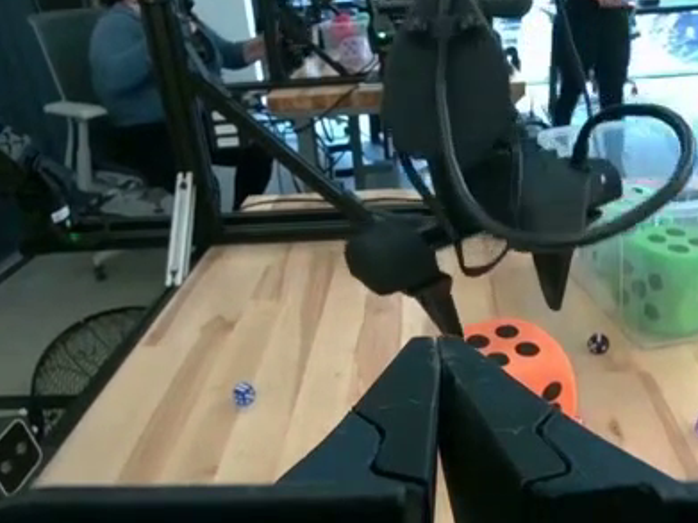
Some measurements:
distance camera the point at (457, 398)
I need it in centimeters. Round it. 9cm
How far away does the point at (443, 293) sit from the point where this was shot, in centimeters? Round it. 36cm
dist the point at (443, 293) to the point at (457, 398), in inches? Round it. 11in
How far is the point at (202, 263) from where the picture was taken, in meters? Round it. 0.78m
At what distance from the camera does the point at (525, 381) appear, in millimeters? 380mm
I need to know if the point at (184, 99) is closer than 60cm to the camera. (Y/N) N
